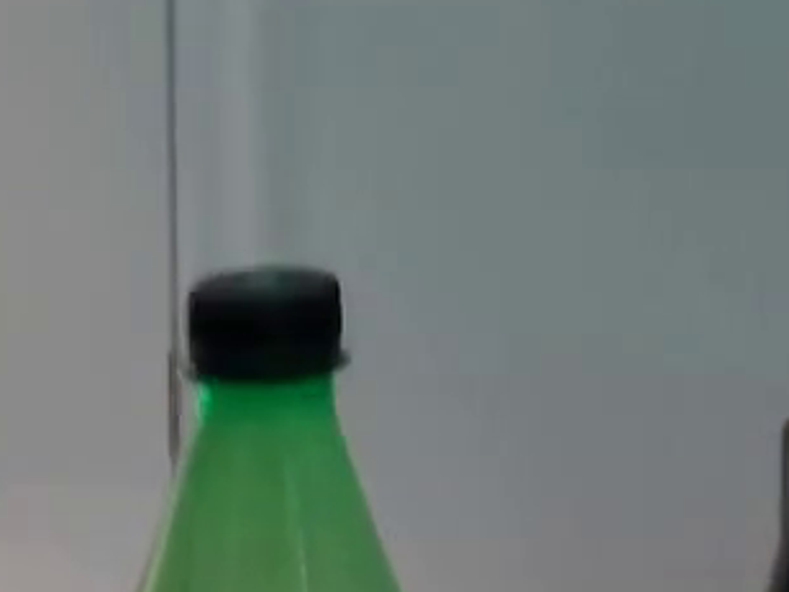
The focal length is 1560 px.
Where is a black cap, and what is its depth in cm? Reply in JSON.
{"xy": [267, 326], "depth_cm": 29.4}
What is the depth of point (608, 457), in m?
0.481
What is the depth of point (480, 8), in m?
0.496
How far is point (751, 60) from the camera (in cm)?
43.8
